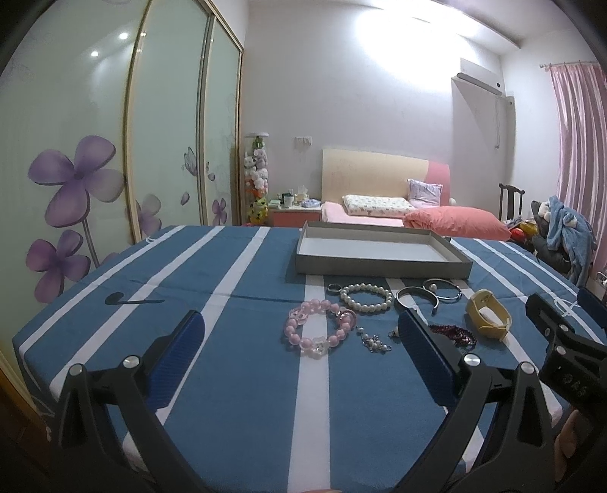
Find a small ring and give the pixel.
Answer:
(334, 288)

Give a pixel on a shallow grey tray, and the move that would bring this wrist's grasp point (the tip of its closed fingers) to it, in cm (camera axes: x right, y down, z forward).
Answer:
[381, 265], offset (12.5, -0.6, 22.6)

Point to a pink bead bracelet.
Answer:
(318,328)

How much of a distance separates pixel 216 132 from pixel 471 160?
281.3 cm

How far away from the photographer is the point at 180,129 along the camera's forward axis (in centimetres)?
116.4

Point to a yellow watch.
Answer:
(487, 314)

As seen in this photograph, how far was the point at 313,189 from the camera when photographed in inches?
93.38

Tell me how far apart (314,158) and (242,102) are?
100.4cm

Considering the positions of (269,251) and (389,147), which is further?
(389,147)

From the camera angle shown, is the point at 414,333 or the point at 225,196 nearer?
the point at 414,333

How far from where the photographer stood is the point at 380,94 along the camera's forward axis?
1.99 m

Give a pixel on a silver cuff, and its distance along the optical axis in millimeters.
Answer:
[415,297], 311 millimeters

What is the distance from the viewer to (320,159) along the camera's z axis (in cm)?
226.9

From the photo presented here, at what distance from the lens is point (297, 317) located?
0.27m

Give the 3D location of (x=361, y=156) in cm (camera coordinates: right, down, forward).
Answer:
(59.3, -92.0, 219.1)

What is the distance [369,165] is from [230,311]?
227.0 cm

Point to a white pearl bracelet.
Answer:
[365,297]

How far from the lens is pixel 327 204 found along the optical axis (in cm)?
223.6

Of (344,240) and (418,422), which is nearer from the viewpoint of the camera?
(418,422)

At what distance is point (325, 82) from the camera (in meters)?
1.98

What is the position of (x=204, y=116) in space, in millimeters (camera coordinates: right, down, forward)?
(-697, -924, 1358)

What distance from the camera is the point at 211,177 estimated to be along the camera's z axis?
5.486ft

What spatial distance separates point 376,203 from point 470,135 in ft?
5.51
